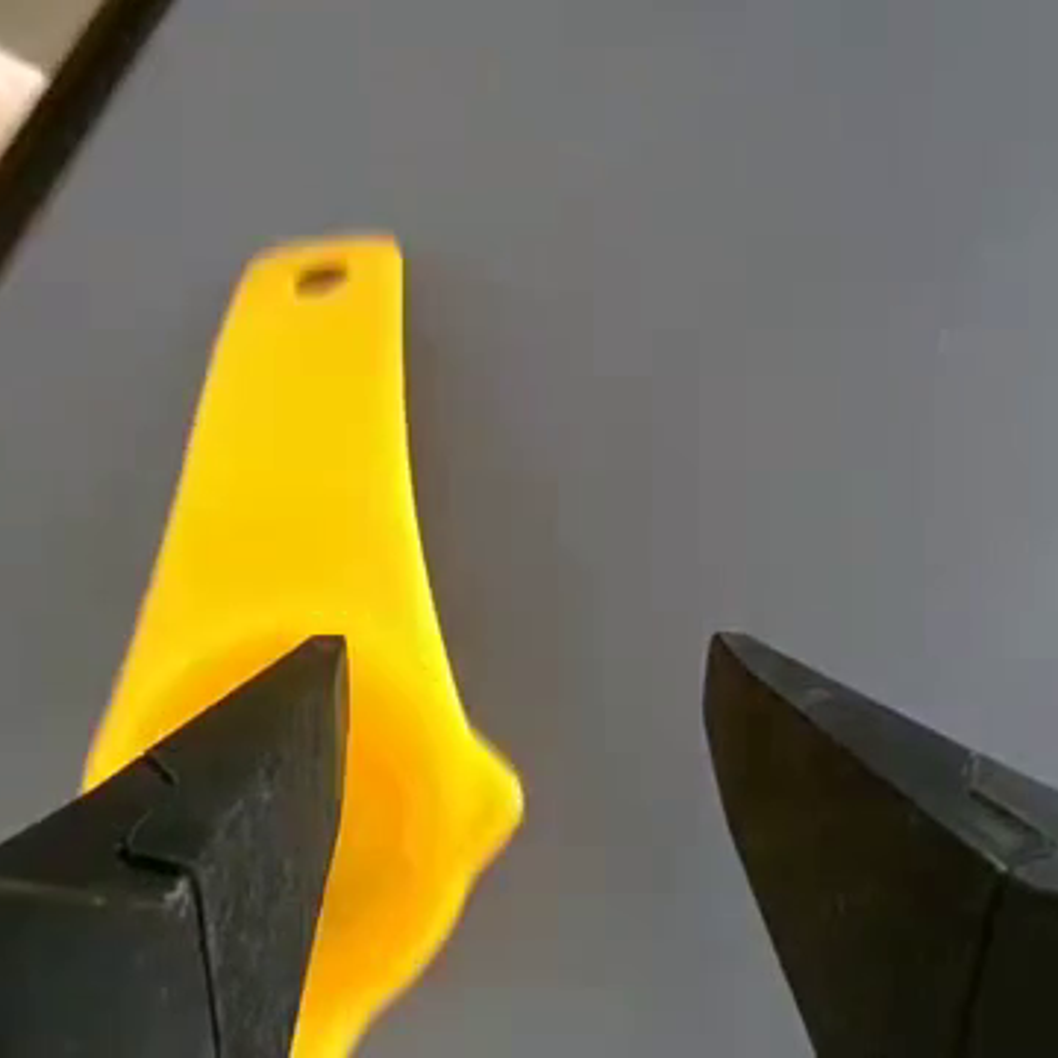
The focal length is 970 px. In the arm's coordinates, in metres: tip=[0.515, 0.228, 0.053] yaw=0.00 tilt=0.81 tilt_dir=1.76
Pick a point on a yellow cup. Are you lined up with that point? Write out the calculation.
Yellow cup: at (298, 603)
Spot straight below the gripper: (562, 722)
Gap right in the picture: about -0.027 m
Gap up in the picture: about 0.008 m
Picture right, in the arm's axes = (cos(yaw), sin(yaw)) = (cos(0.00), sin(0.00)) = (1.000, 0.000)
Picture up, in the arm's axes = (-sin(yaw), cos(yaw)) = (0.000, 1.000)
Move = gap right * picture right + gap up * picture up = -0.027 * (1.000, 0.000) + 0.008 * (0.000, 1.000) = (-0.027, 0.008) m
Goal = tip + move = (0.515, 0.228) + (-0.027, 0.008) = (0.488, 0.236) m
Length of the move = sqrt((-0.027)^2 + 0.008^2) = 0.028 m
Lined up (within 0.02 m)? 0.028 >= 0.02, so no
